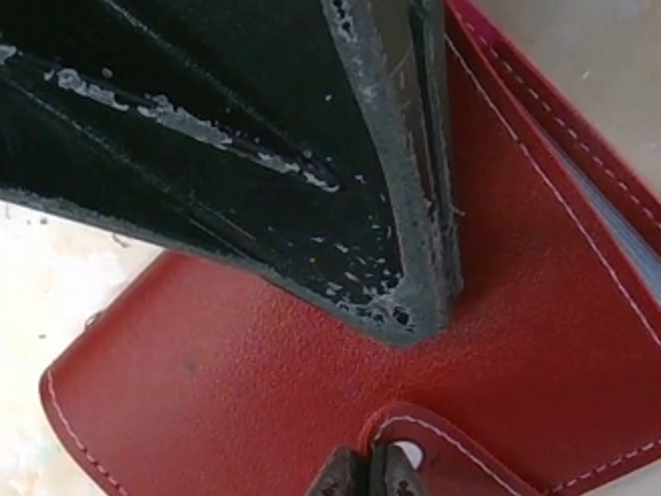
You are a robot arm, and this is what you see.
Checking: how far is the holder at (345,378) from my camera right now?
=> 14.8 cm
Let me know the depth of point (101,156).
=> 11.6 cm
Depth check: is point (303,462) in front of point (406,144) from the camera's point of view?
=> no
